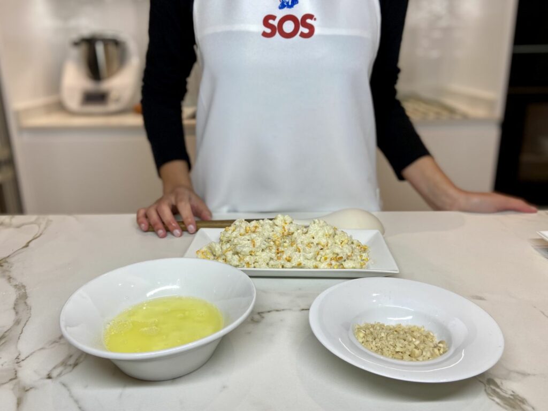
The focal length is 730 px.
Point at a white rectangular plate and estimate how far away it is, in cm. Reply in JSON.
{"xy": [365, 236], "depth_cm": 91.1}
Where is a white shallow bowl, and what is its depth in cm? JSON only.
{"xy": [151, 286], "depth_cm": 78.5}
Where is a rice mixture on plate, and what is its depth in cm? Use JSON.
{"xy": [287, 246], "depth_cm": 83.8}
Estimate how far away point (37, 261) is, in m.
0.90
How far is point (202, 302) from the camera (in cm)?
76.3
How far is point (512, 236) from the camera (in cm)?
96.7
